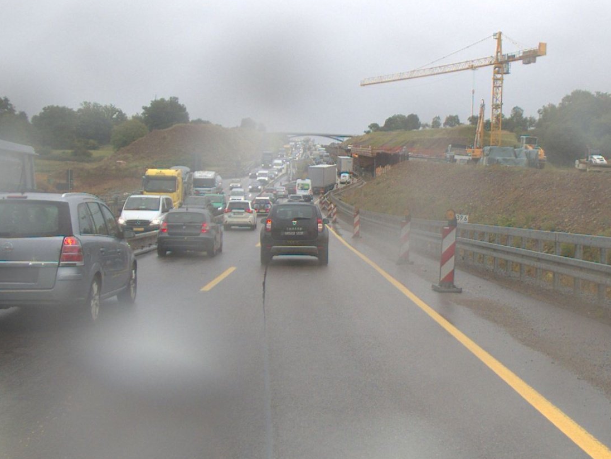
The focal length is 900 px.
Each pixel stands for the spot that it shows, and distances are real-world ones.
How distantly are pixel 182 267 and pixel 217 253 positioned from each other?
1.20 m

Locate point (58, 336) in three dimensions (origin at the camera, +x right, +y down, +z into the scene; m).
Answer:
(-2.80, 1.16, 10.31)

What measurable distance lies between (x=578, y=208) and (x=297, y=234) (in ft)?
65.2

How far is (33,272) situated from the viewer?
10.2 metres

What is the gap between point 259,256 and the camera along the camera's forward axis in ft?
75.3

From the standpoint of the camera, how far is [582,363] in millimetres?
9060

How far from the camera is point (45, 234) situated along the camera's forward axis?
1021 cm

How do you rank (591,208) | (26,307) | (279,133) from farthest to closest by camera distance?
(591,208)
(279,133)
(26,307)

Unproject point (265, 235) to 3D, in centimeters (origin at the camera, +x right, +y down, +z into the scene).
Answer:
(-101, 14, 2294)

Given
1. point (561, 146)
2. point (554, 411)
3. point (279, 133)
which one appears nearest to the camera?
point (554, 411)

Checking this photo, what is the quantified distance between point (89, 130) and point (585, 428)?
647 cm

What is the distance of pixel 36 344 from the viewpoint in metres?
10.2

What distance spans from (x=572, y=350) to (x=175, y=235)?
17477 mm

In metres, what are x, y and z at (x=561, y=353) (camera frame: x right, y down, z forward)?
(2.80, 1.29, 9.81)

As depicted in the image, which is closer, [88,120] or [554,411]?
[554,411]

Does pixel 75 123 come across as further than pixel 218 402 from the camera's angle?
Yes

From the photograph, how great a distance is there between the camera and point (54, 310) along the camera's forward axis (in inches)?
403

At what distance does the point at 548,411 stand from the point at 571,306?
8.46 m

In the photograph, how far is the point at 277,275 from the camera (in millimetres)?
22941

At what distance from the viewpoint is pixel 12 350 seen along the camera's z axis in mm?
10005

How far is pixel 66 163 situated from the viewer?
10301 mm

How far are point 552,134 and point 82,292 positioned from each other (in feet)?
32.6

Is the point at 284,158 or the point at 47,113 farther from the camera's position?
the point at 284,158
